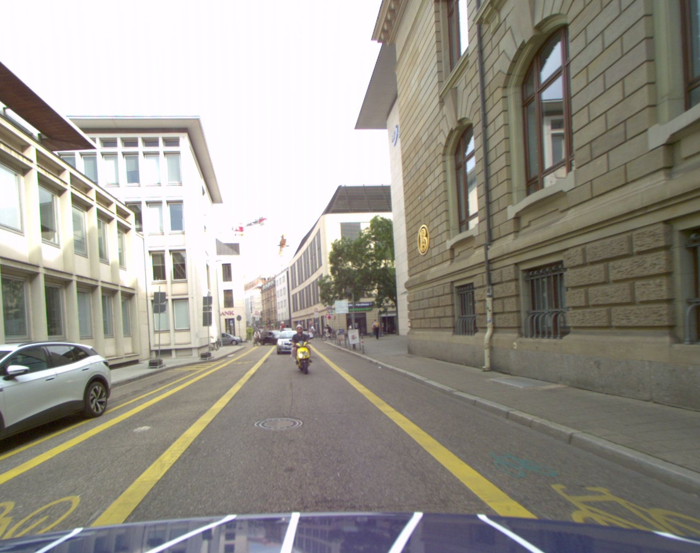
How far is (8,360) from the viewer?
477cm

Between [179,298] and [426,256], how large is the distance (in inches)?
621

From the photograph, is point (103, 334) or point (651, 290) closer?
point (651, 290)

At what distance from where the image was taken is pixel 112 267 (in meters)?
17.2

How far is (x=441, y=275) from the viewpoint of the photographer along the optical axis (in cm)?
1348

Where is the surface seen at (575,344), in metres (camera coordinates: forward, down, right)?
(7.56, 1.36, 4.21)

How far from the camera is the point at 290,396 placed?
860cm

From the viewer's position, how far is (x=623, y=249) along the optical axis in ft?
22.2

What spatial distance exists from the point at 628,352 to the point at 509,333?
11.0 ft

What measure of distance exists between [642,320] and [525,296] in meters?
3.03

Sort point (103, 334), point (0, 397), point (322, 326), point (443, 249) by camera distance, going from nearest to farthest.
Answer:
point (0, 397)
point (443, 249)
point (103, 334)
point (322, 326)

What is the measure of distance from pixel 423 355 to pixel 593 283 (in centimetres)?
861

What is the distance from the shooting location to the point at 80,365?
249 inches

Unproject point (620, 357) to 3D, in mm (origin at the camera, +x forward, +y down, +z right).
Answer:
(6613, 1406, 4368)

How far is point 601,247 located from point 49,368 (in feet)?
32.7

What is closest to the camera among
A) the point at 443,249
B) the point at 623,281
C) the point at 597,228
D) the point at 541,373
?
the point at 623,281

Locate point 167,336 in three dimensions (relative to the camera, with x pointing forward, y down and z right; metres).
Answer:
(21.85, 3.86, -12.03)

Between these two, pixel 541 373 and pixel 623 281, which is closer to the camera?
pixel 623 281

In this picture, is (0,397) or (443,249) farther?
(443,249)

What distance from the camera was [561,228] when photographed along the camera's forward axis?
8198 mm

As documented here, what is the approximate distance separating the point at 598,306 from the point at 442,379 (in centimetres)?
418

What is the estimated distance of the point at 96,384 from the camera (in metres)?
6.41

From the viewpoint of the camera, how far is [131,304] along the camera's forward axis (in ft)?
61.9
